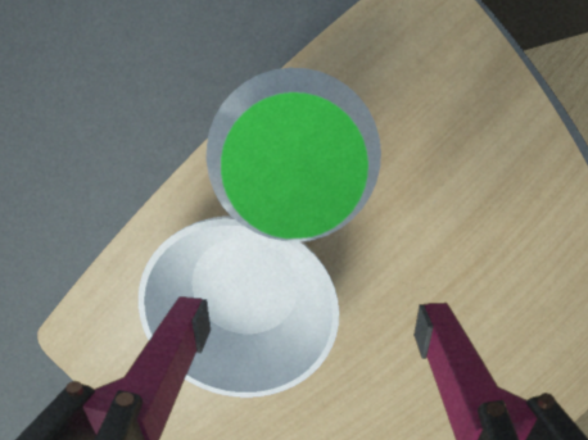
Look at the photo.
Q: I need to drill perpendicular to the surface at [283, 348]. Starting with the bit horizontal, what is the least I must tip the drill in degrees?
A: About 32°
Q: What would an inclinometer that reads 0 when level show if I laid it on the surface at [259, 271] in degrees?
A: About 0°
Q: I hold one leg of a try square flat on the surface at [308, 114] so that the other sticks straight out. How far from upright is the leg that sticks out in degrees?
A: About 0°
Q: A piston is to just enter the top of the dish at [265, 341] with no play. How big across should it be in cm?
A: About 8.3 centimetres
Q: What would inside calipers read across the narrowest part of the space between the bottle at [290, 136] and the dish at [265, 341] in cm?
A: About 0.6 centimetres
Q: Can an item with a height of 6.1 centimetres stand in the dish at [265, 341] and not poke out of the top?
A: No
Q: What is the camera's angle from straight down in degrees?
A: About 14°
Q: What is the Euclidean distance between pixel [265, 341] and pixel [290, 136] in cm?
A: About 14.6 centimetres
